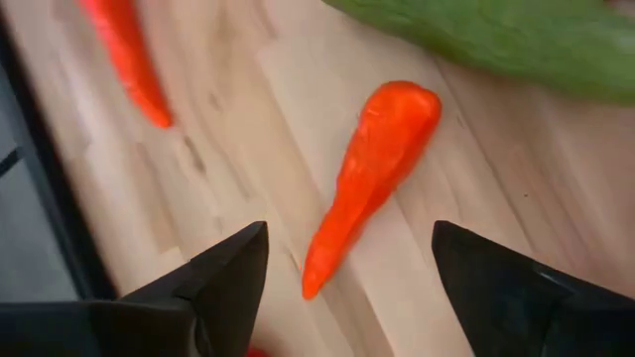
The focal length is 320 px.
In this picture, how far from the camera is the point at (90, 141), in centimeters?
roughly 28.9 cm

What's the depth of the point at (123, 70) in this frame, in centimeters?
roughly 23.9 cm

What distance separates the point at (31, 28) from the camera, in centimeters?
roughly 30.4 cm

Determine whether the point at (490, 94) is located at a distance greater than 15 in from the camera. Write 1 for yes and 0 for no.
0

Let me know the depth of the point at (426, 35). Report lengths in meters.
roughly 0.154 m

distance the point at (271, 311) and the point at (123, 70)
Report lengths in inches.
roughly 8.3 in

